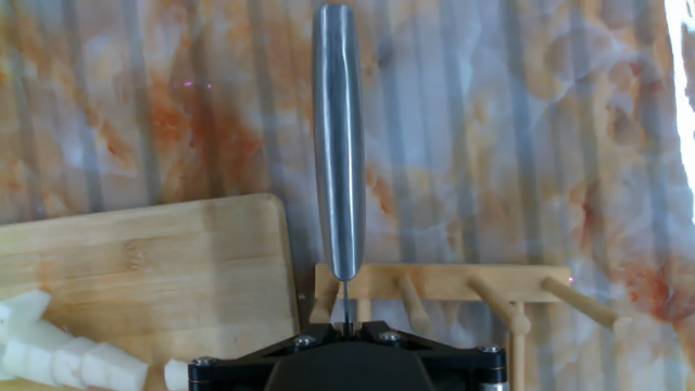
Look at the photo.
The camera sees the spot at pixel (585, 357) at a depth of 32.3 cm.
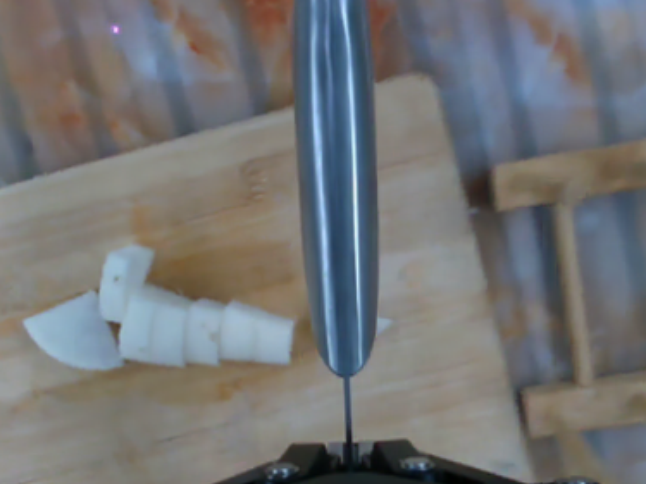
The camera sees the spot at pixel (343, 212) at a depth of 16.7 cm.
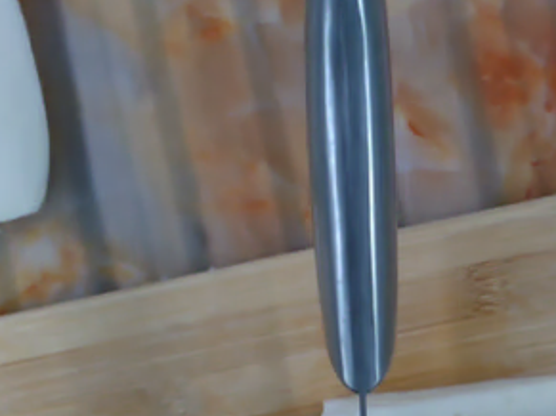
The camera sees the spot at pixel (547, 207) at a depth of 32.3 cm.
